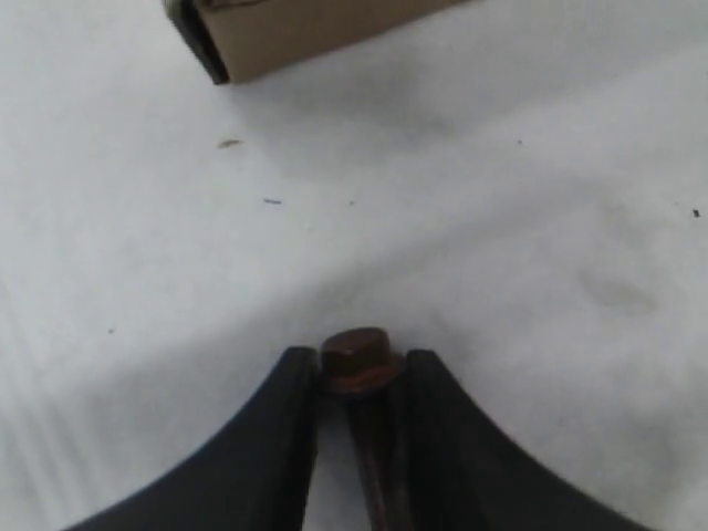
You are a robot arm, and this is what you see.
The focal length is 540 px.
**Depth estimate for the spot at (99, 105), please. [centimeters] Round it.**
13 centimeters.

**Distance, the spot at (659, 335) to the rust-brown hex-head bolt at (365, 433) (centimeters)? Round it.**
8 centimeters.

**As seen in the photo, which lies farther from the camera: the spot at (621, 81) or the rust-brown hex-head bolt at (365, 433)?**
The spot at (621, 81).

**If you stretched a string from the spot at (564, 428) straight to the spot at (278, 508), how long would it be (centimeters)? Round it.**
9 centimeters.

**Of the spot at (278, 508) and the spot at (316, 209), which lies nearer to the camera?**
The spot at (278, 508).

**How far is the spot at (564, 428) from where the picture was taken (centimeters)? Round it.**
13 centimeters.

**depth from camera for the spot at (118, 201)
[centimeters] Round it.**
13 centimeters.

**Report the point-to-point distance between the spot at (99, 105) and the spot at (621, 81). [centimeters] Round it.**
12 centimeters.

